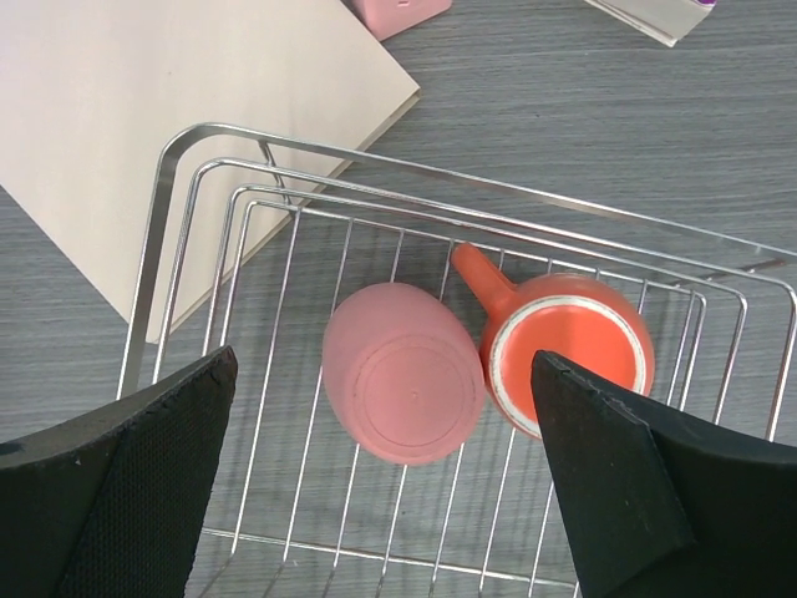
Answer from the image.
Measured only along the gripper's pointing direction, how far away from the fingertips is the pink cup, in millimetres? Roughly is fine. Moving straight along its axis, the tool tip reaches the level of the pink cup after 9 mm.
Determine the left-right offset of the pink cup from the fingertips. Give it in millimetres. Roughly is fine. The sideways correction needed to align the end effector with the pink cup is 5 mm to the right.
